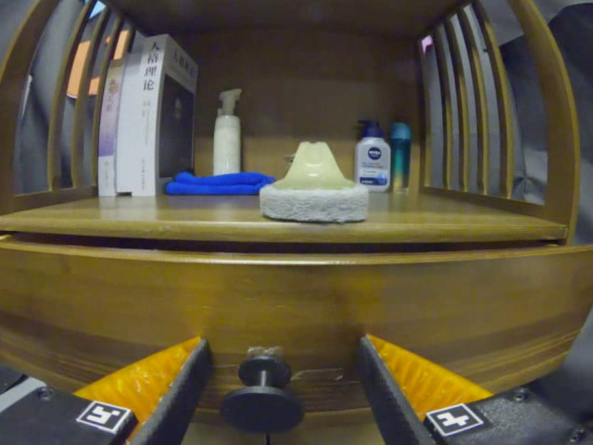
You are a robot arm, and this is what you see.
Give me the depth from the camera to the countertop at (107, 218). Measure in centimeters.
18.3 centimeters
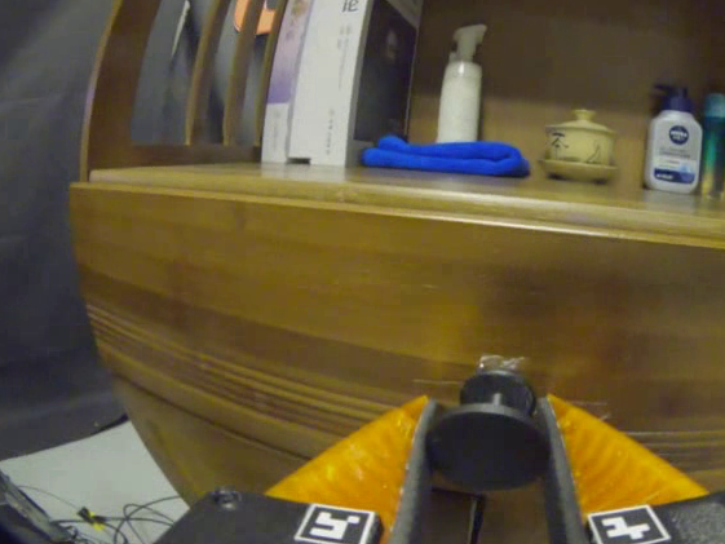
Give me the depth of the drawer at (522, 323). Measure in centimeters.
12.7 centimeters
